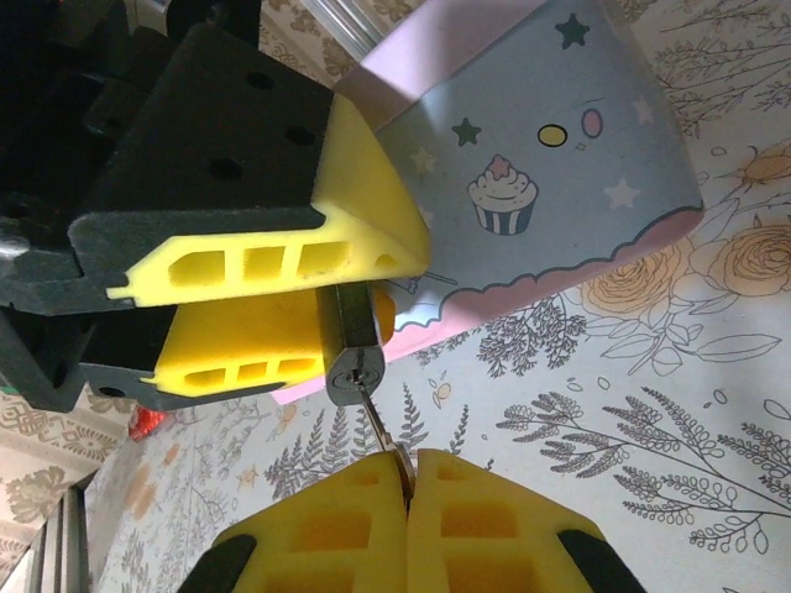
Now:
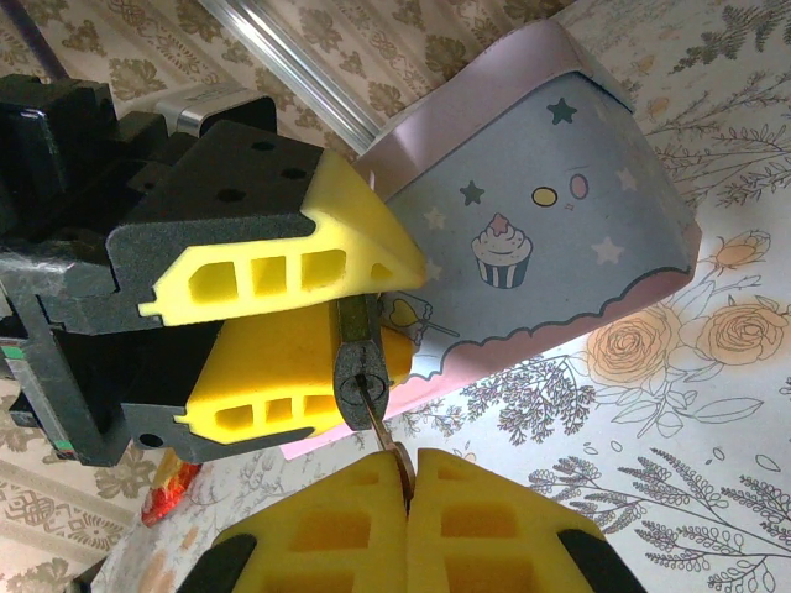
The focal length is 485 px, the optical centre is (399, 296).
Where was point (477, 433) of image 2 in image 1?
[455, 362]
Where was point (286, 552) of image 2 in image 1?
on the gripper
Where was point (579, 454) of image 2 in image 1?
[561, 389]
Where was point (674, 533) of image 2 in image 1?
[657, 481]
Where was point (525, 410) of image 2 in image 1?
[508, 340]
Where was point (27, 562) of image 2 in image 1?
[24, 469]
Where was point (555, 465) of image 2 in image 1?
[534, 400]
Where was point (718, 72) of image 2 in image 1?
out of view
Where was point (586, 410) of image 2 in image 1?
[574, 343]
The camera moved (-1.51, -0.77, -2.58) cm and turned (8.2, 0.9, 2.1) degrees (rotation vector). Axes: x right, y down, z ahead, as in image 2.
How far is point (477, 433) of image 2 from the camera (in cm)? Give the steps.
Match in image 1: (455, 362)
Lens distortion: small
With the camera's turn undone = (455, 362) rotated by (-8.2, -0.9, -2.1) degrees = (453, 432)
Parallax in x = 453 − 477 = -24 px
Pixels from centre = 453 − 399 = 54 px
Depth = (focal length × move right − pixels from centre × move ahead) / parallax = (485 × (-1.51) − 54 × (-2.58)) / (-24) = (-732.35 − (-139.32)) / (-24) = -593.03 / (-24) = 24.7 cm
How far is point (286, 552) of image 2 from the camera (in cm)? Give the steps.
Match in image 1: it moves with the camera, so can't triangulate
Estimated depth ≈ 6.1 cm
